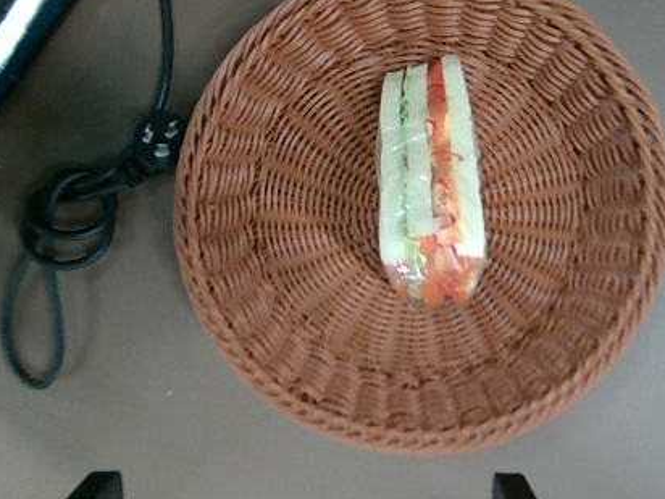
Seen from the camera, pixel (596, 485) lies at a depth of forty-four centimetres.
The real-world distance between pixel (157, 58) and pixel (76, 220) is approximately twelve centimetres.
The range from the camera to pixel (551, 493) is forty-four centimetres.
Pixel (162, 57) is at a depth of forty-two centimetres.
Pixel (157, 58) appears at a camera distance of forty-two centimetres.
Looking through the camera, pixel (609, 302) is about thirty-seven centimetres away.
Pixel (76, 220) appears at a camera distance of forty-four centimetres.
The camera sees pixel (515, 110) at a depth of thirty-nine centimetres.
